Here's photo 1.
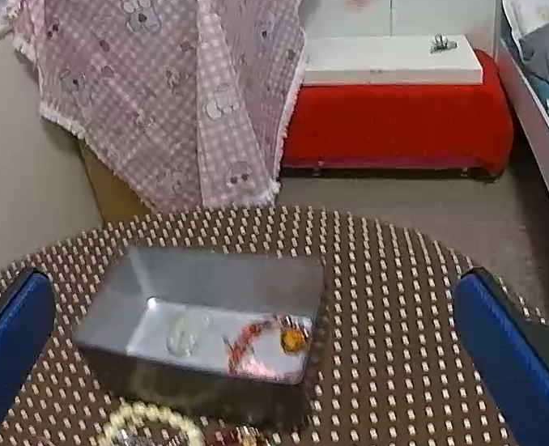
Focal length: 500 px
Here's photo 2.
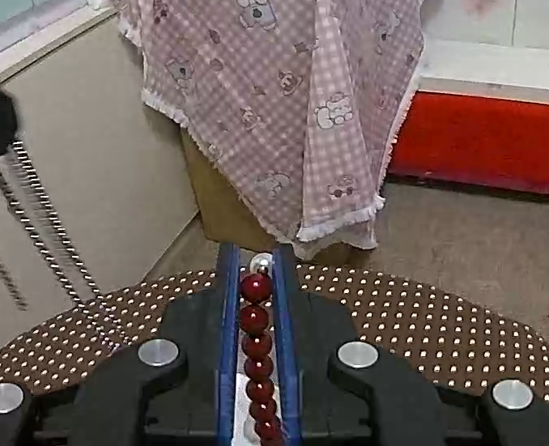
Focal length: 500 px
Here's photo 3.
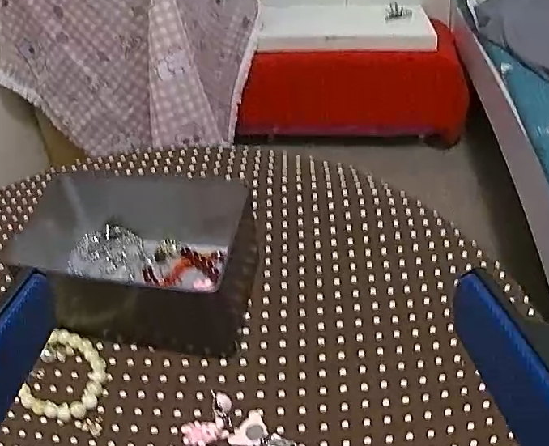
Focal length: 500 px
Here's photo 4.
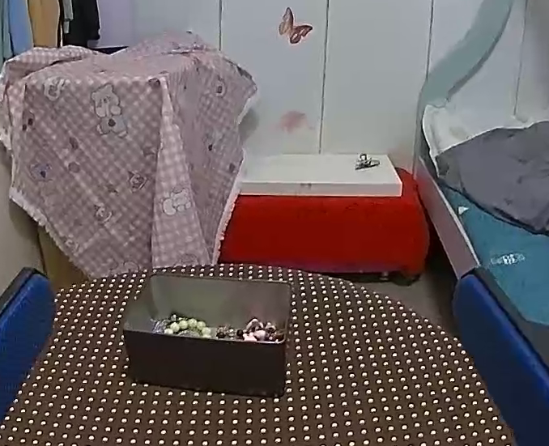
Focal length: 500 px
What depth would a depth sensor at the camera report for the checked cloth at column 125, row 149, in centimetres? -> 117.9
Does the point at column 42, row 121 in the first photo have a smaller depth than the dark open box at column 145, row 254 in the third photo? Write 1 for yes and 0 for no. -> 0
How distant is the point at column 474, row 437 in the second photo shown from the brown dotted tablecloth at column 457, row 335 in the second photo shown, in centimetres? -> 31.7
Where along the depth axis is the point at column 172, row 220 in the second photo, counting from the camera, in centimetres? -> 137.5
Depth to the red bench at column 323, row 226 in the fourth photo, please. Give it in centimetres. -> 167.8
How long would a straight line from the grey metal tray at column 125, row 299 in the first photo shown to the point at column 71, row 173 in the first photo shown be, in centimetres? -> 103.9
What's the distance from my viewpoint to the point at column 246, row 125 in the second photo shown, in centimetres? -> 110.7
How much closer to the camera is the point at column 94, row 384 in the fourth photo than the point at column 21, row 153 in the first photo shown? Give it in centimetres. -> 62.3
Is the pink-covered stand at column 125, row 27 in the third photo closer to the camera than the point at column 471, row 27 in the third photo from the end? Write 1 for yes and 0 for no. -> 1
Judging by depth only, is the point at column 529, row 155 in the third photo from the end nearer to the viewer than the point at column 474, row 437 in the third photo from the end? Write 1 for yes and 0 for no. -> 0
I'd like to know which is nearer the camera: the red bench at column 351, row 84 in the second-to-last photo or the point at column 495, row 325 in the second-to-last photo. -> point at column 495, row 325 in the second-to-last photo
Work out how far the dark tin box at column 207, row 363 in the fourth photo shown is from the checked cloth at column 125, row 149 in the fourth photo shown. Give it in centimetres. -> 87.4
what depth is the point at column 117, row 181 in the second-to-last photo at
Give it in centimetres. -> 33.6
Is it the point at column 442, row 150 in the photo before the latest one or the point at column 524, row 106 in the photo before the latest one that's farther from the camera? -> point at column 442, row 150 in the photo before the latest one
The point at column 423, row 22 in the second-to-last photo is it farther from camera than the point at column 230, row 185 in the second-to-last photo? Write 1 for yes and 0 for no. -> 1
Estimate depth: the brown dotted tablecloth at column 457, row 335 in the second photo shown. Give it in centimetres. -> 36.3
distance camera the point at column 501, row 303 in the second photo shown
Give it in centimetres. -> 119.1
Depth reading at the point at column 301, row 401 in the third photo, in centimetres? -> 27.7
